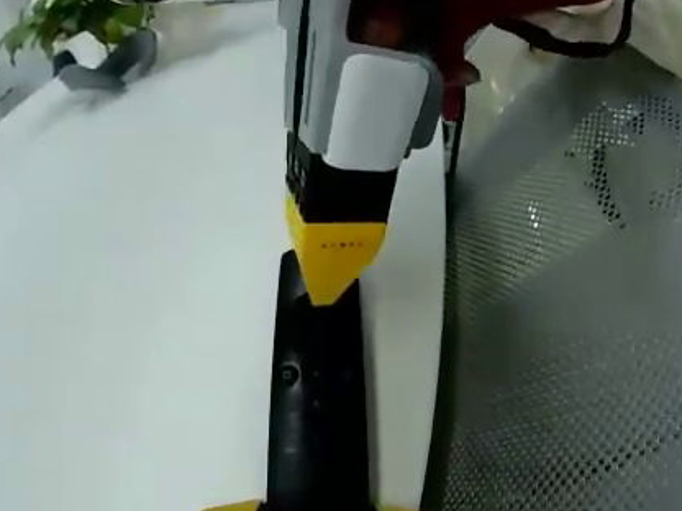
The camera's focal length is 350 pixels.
Give me the depth of the surface at <61, 392>. [mm] Return JSON. -> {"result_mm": 128}
Tell me the distance from the viewpoint to the surface at <136, 428>. [mm] Return JSON. -> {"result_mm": 121}
What's the spatial distance between the surface at <238, 90> and the surface at <236, 370> (mm)? Return JSON. -> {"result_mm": 320}
Could you work out the distance between the surface at <136, 428> and the surface at <161, 210> (mm)? Return JSON. -> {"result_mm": 145}
